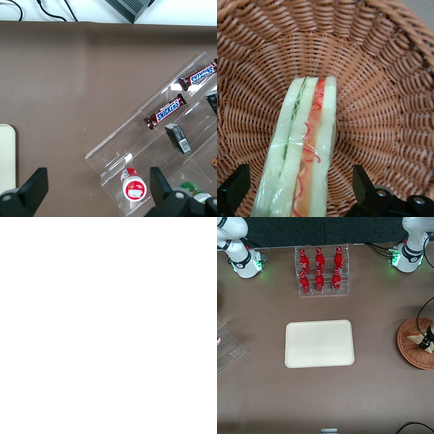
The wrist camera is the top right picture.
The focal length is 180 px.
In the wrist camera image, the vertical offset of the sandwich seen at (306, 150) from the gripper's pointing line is 26 millimetres up.
